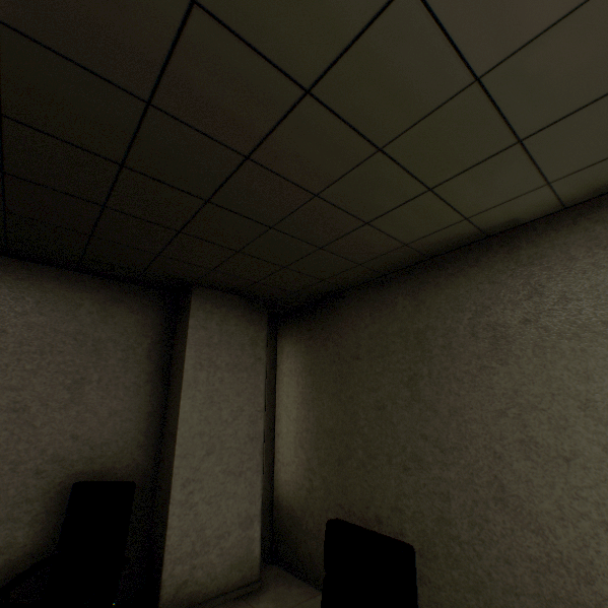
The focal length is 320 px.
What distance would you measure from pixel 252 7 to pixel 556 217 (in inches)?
89.3

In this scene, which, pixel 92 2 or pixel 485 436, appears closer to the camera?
pixel 92 2

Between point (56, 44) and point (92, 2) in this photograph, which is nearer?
point (92, 2)

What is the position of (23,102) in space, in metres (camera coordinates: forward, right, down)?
(1.48, -1.24, -0.89)

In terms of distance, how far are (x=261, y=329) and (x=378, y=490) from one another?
2.12 m

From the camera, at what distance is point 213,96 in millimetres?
1447

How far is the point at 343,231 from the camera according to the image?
8.22ft

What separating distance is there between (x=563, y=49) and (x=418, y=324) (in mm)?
2019

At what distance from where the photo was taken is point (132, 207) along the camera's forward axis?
2.22 m

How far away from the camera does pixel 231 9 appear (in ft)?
3.73

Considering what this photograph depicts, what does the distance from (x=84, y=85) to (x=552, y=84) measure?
6.47 feet

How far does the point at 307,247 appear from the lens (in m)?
2.74

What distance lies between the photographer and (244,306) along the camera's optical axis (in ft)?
12.8

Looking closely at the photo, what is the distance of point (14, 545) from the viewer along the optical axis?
2.50 m

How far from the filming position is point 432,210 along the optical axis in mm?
2237

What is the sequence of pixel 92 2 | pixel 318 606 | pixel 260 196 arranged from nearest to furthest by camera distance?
pixel 92 2, pixel 260 196, pixel 318 606

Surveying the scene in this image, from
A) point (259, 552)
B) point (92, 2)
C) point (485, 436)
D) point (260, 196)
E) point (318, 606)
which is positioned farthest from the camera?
point (259, 552)

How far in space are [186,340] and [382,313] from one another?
2.02 m

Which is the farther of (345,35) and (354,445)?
(354,445)

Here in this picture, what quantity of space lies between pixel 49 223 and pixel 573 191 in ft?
11.7

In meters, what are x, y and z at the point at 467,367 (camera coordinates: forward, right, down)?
(2.49, 1.27, 0.50)

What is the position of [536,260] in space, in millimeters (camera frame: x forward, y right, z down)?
(2286, 1652, -308)

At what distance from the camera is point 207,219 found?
2354 millimetres
